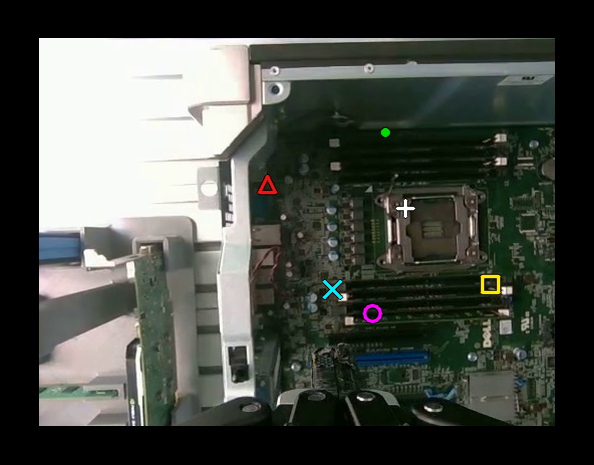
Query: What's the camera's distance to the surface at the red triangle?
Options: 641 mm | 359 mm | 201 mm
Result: 359 mm
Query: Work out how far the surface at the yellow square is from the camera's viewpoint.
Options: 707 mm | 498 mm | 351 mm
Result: 351 mm
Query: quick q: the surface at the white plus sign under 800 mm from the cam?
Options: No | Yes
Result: Yes
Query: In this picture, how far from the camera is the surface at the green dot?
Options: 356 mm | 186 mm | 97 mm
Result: 356 mm
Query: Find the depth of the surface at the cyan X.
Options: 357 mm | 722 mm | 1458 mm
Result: 357 mm
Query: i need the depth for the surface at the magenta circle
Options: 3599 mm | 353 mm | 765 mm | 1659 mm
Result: 353 mm
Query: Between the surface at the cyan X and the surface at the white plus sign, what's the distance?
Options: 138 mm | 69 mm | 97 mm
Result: 97 mm
